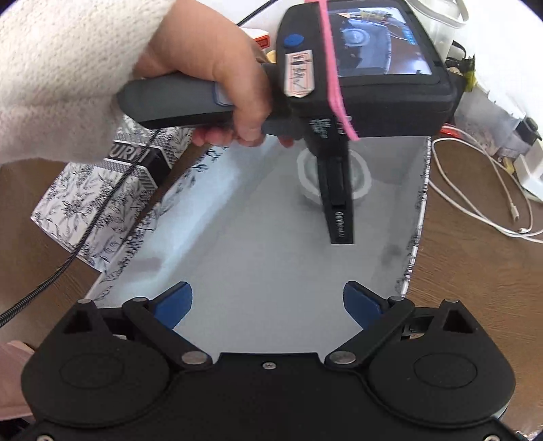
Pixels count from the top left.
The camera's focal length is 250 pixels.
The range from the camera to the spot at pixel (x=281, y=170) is 31.1 cm.
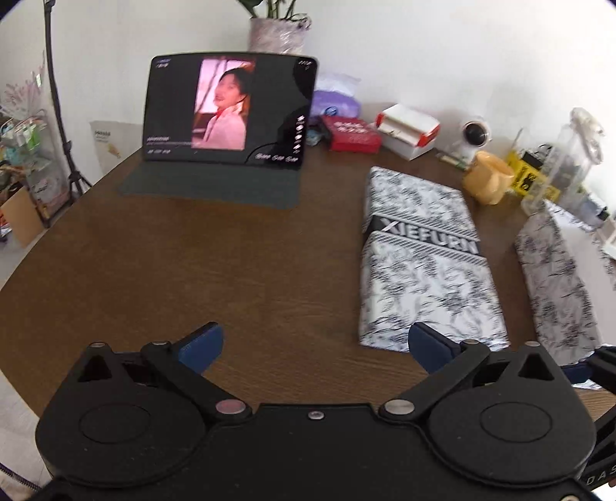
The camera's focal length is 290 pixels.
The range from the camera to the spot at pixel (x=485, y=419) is 4.8 cm.
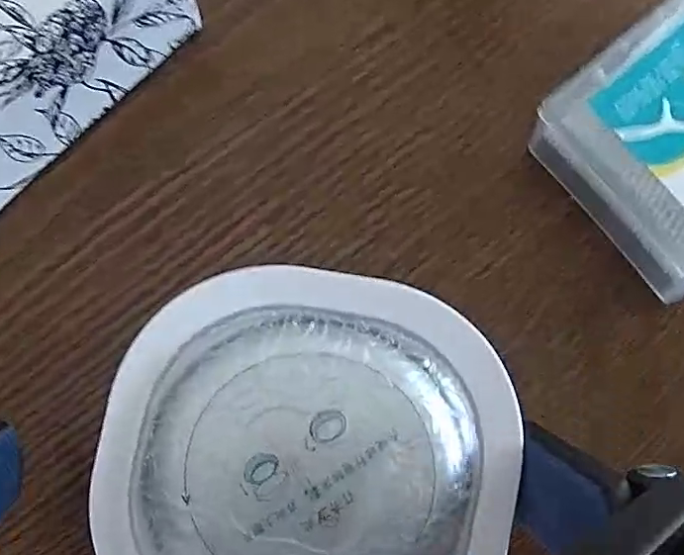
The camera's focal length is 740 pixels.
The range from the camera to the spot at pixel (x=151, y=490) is 12.5 cm.
